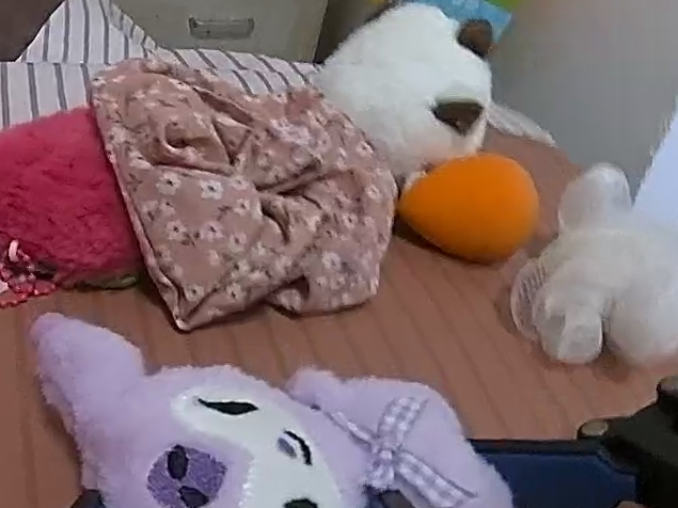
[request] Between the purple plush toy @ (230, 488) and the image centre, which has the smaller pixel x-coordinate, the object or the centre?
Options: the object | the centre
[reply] the object
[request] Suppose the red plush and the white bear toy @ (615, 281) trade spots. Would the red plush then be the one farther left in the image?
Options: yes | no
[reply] no
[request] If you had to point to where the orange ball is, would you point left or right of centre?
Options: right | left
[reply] right
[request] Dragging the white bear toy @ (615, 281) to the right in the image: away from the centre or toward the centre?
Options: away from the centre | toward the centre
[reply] away from the centre
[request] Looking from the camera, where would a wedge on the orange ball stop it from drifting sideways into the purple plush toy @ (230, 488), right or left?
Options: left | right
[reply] left
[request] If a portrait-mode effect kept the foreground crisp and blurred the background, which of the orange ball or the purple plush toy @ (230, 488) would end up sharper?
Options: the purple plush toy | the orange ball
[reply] the purple plush toy
